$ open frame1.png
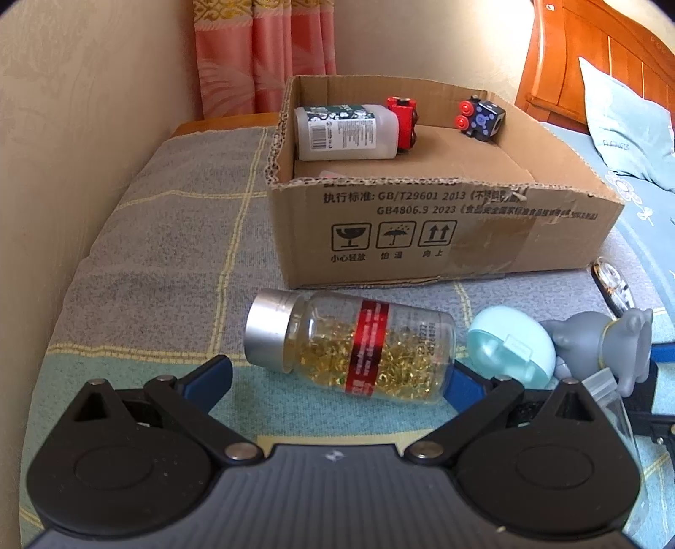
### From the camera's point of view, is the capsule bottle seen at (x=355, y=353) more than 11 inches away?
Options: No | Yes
No

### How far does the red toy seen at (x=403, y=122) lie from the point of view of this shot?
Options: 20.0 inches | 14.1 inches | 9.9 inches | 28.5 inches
9.9 inches

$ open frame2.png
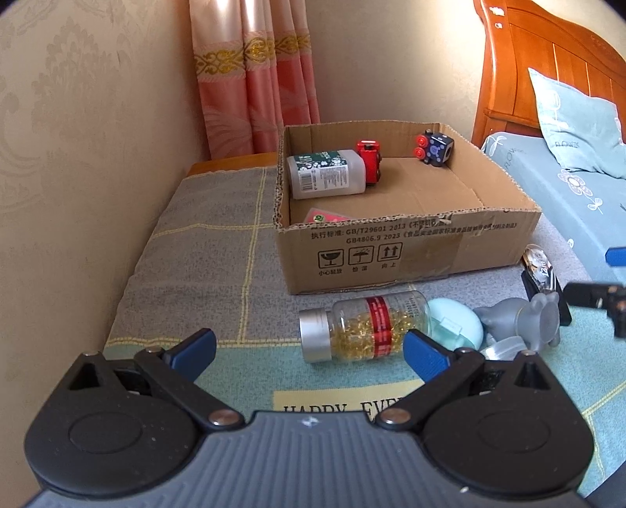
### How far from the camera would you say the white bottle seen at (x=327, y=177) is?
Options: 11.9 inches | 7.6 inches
11.9 inches

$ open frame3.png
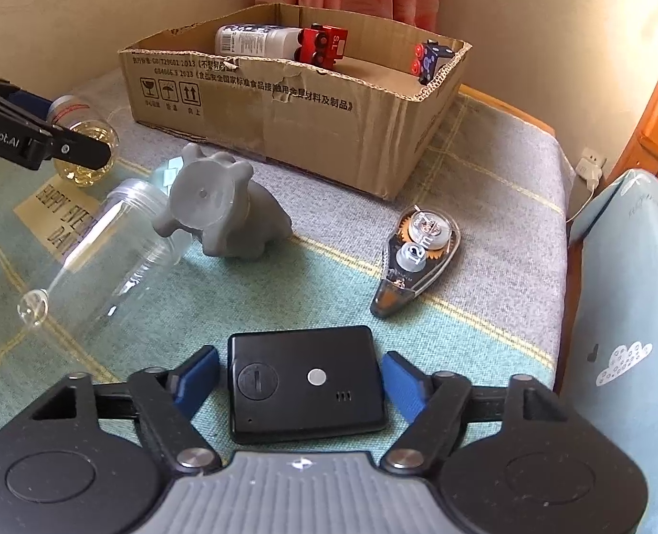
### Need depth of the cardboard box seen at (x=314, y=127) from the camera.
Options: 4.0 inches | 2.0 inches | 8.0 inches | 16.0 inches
8.0 inches

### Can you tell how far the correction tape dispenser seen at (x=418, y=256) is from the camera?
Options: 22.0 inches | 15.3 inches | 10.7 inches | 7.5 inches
7.5 inches

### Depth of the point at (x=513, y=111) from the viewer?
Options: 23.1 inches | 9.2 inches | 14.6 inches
14.6 inches

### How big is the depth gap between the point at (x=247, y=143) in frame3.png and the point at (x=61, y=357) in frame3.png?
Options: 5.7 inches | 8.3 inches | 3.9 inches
3.9 inches

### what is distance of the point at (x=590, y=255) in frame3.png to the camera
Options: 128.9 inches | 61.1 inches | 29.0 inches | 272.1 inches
29.0 inches

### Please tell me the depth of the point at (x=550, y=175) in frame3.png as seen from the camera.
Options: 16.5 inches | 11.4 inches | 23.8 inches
11.4 inches

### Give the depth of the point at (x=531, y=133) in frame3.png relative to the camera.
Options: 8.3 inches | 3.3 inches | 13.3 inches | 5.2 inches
13.3 inches

